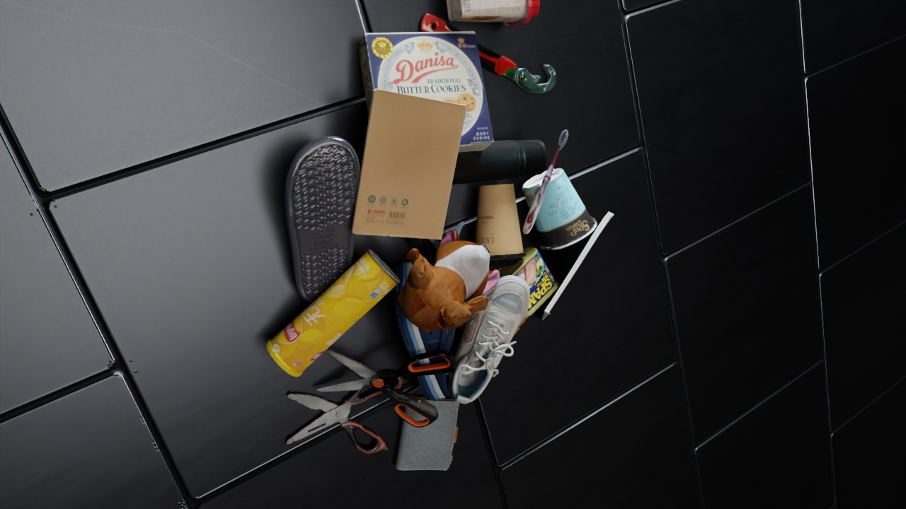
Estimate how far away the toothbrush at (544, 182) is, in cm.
109.3
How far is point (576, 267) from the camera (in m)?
1.18
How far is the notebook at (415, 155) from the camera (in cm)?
94.7
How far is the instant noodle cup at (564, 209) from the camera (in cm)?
115.7
